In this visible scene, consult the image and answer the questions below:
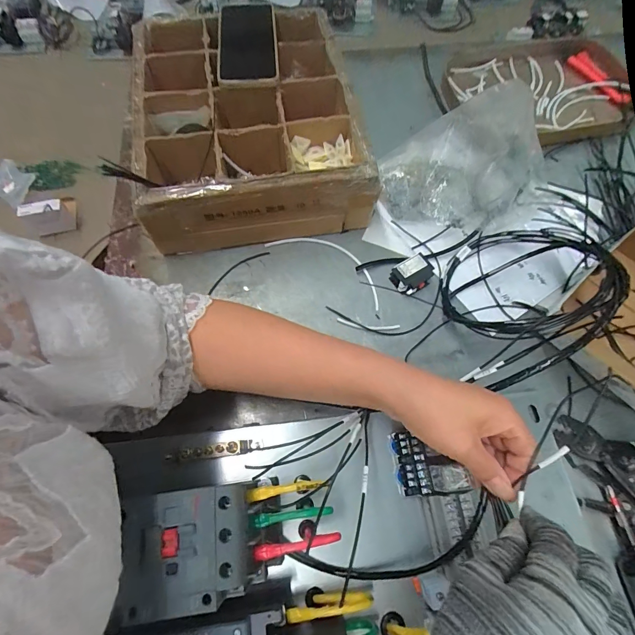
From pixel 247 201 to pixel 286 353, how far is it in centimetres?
21.0

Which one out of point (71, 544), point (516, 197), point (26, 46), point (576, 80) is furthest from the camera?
point (26, 46)

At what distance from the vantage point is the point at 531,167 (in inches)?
17.13

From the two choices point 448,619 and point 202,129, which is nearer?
point 448,619

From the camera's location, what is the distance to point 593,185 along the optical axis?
0.523 meters

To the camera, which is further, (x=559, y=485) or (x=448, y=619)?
(x=559, y=485)

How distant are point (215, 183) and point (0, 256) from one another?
0.257 metres

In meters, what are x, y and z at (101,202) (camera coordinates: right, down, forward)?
(-0.835, -0.444, 1.357)

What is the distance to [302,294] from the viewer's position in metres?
0.450

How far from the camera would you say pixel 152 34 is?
507mm

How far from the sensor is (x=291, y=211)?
1.438 ft

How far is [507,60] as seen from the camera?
64.6 centimetres

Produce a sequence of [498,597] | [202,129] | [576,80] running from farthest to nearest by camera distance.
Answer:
[576,80] → [202,129] → [498,597]

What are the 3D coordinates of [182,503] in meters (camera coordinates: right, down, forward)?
(-0.096, 0.133, 0.251)

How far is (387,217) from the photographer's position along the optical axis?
1.611 ft

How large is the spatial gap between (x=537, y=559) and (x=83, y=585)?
255 millimetres

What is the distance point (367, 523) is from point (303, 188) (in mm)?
369

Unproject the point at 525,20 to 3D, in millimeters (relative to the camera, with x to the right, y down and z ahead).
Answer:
(1092, -1566, 1854)

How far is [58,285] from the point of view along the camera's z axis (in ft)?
0.626

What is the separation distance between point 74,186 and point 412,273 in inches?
56.90

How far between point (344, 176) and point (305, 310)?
165 mm

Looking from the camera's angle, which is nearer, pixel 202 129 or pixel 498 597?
pixel 498 597

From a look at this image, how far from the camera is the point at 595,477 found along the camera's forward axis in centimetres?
37.3
